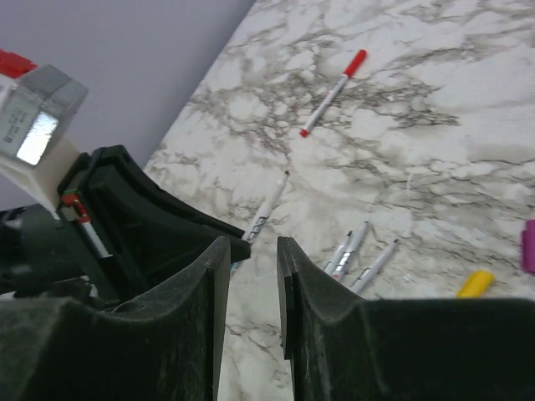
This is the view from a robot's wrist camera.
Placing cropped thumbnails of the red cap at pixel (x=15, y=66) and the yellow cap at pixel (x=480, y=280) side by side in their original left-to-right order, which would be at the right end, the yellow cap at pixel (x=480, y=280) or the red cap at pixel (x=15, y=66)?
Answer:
the yellow cap
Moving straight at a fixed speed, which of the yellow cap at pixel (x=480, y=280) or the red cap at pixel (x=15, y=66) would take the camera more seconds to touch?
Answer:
the yellow cap
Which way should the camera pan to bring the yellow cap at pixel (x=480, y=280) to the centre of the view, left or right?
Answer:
right
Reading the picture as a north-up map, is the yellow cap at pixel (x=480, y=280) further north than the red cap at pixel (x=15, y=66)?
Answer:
no
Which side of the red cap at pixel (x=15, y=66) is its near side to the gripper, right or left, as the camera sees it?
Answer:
right
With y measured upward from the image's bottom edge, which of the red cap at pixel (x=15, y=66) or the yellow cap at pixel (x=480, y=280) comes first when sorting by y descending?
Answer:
the red cap
